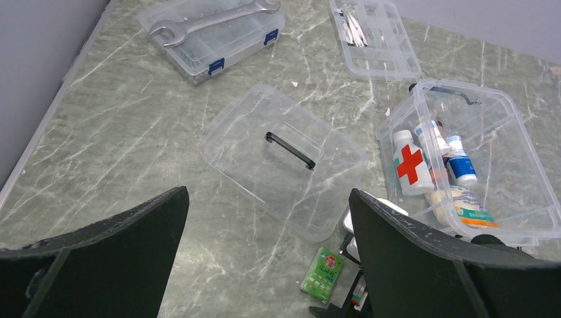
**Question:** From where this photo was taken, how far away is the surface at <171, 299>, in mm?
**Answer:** roughly 323 millimeters

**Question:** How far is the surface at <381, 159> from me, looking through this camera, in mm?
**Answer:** roughly 470 millimeters

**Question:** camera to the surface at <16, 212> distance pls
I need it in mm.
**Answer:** roughly 324 millimeters

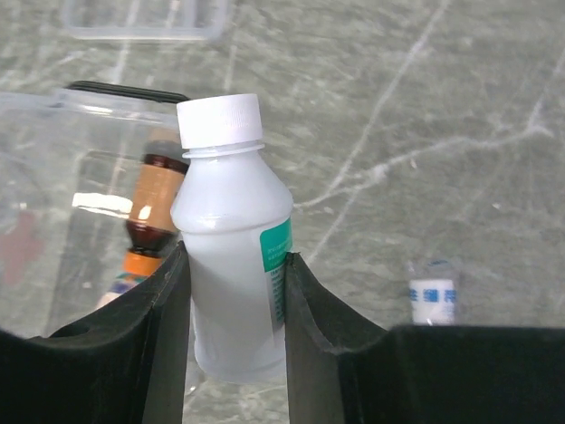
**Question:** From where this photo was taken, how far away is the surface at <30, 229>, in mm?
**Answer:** roughly 358 millimeters

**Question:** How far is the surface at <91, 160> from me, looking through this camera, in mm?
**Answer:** roughly 362 millimeters

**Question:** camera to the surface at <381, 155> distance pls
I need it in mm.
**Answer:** roughly 354 millimeters

